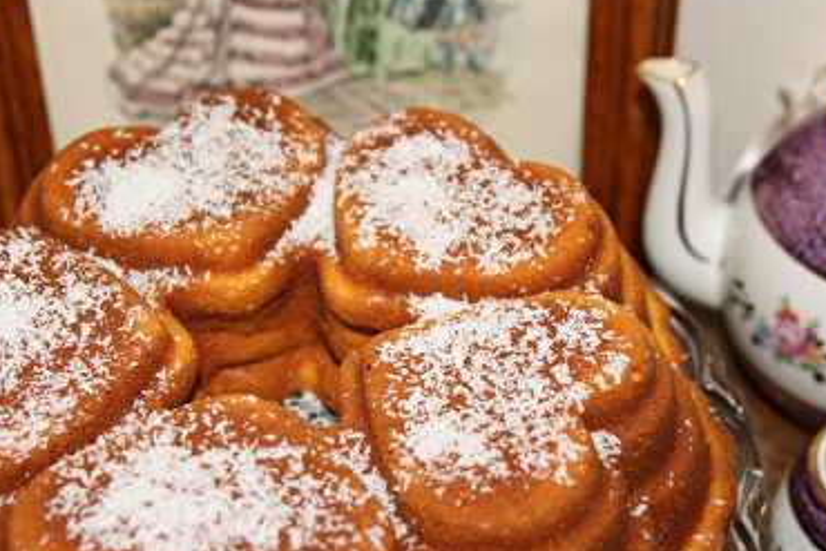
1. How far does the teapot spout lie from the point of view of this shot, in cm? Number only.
74.7
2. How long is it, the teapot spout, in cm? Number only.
8.5
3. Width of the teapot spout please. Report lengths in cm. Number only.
2.2
